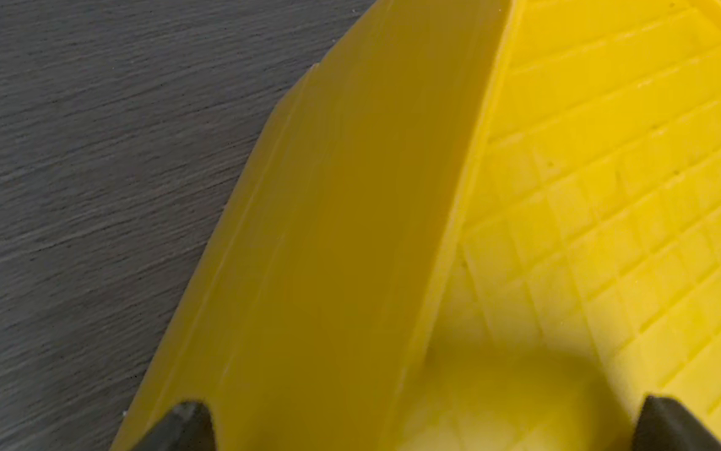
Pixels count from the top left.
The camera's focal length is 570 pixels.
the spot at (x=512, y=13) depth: 9.1 cm
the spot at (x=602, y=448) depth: 9.2 cm
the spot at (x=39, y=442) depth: 25.9 cm
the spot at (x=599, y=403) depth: 9.3 cm
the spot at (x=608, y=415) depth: 9.4 cm
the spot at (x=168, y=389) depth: 18.3 cm
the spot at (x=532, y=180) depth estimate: 9.4 cm
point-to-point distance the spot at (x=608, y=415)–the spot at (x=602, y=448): 0.5 cm
